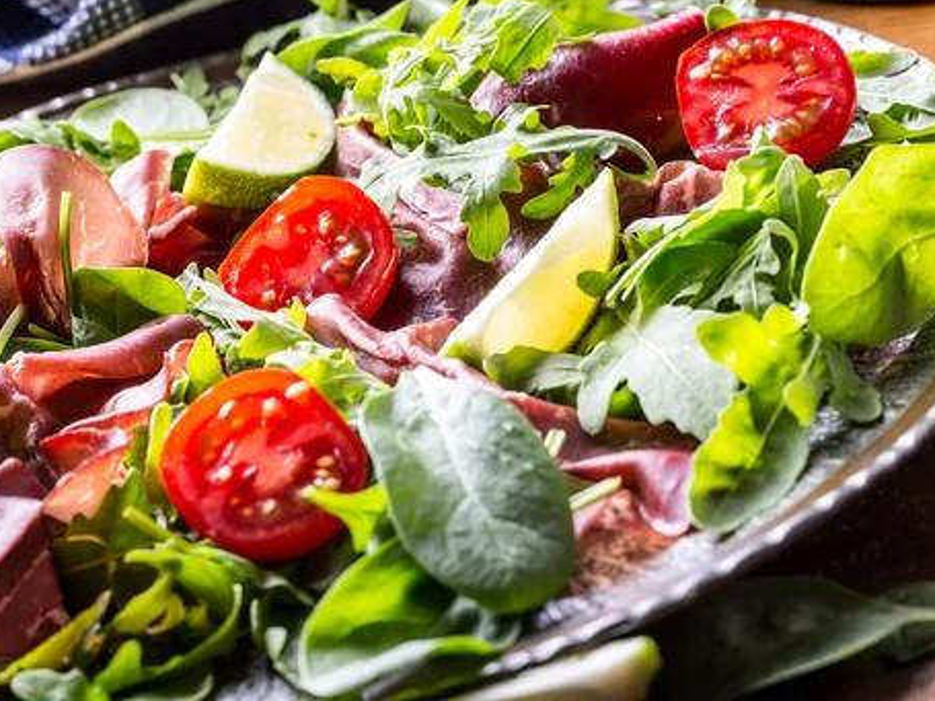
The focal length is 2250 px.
Prompt: Hey, how wide's the red tomato at (262, 465)?
A: 6.9 in
B: 0.7 in
C: 1.5 in
D: 3.2 in
Response: C

Prompt: gripper aperture needed for the arugula leaf at (494, 171)?
A: 2.1 in
B: 1.2 in
C: 0.4 in
D: 0.7 in
Response: B

Prompt: I'm curious how wide the green salad leaf at (471, 490) is.
A: 0.7 in
B: 0.4 in
C: 1.2 in
Response: C

Prompt: Depth to the lime wedge at (545, 284), please.
A: 12.8 in
B: 18.3 in
Response: B

